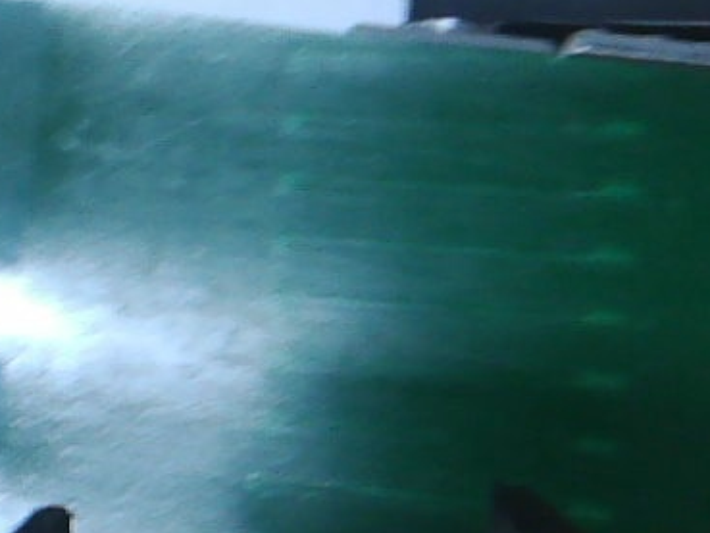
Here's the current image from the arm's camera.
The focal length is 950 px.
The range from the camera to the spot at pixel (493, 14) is 25.4cm.
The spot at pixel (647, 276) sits 22.2cm from the camera.
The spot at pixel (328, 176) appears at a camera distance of 22.5cm.
